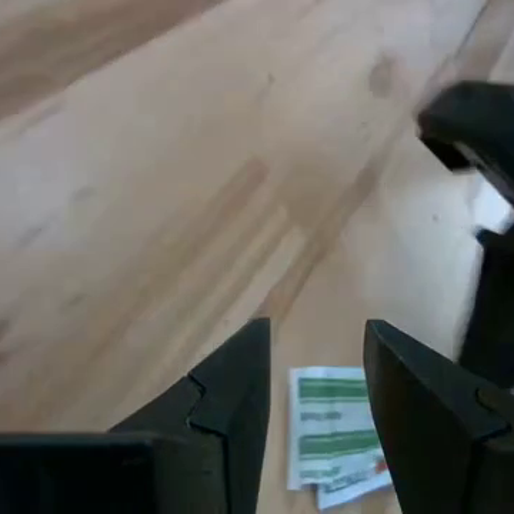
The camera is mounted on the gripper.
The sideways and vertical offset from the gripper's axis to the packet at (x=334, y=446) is 1 cm right and 7 cm down.
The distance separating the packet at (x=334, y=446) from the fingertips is 9 cm.
